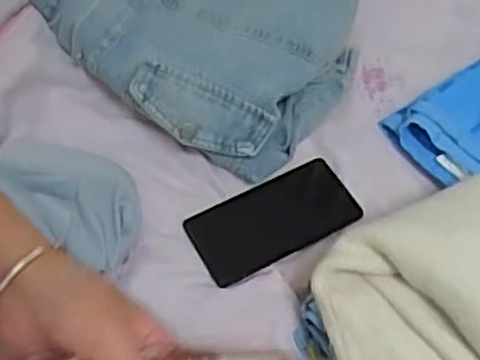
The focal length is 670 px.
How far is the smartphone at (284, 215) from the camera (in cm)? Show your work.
Edge pixels: (200, 258), (344, 185)
Actual size parallel to the image plane ~ 15.8 cm
Size in the image = sqrt((344 - 200)**2 + (258 - 185)**2) = 161 px
Distance = focal length * actual size / size in the image = 670 * 15.8 / 161 = 65.8 cm
